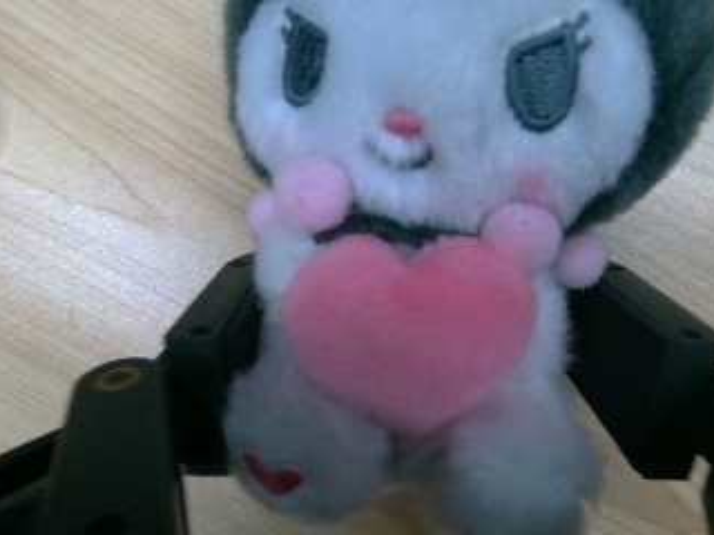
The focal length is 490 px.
Q1. So how far away from us is point (248, 288) in this picture in mm?
A1. 79 mm.

Q2. Range to point (65, 27) in mm?
A2. 107 mm.

Q3. Distance, point (155, 146) to point (491, 215) in mm?
A3. 80 mm.

Q4. What is the depth value of point (155, 146) in mm?
A4. 108 mm.

Q5. Please compute the straight-line distance between point (393, 431) and point (389, 112). Measure in mm.
A5. 39 mm.

